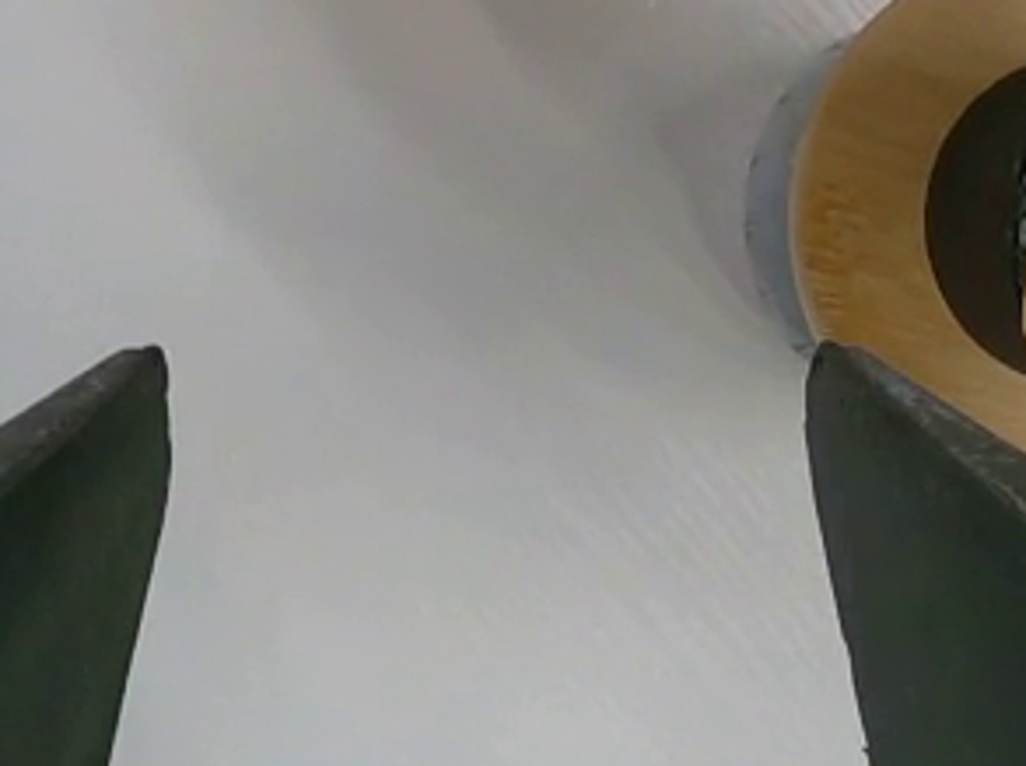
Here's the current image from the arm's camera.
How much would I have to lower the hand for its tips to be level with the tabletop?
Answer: Approximately 23.7 cm.
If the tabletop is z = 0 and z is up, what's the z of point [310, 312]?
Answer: Approximately 0.0 cm.
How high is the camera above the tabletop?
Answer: Approximately 38.7 cm.
